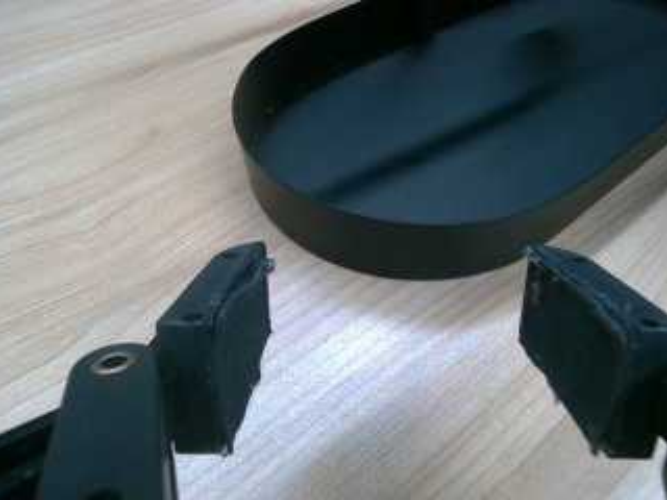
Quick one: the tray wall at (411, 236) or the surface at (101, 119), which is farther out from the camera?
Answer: surface at (101, 119)
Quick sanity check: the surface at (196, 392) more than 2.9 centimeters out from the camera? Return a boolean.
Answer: true
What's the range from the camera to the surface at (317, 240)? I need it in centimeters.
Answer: 16.3
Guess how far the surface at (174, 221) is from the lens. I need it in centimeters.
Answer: 18.9
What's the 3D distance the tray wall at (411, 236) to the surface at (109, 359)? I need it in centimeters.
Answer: 9.7
